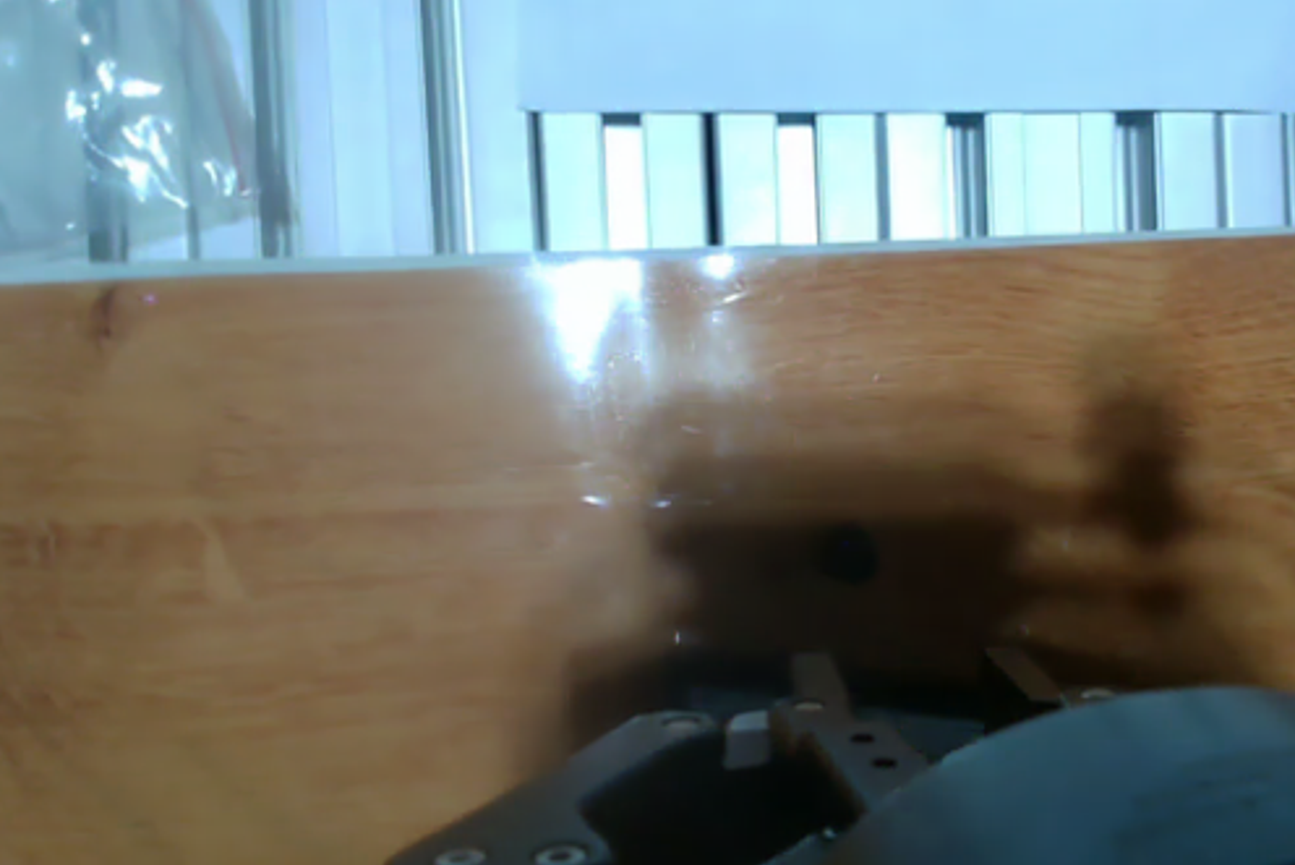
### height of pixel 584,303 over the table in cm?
About 0.0 centimeters.

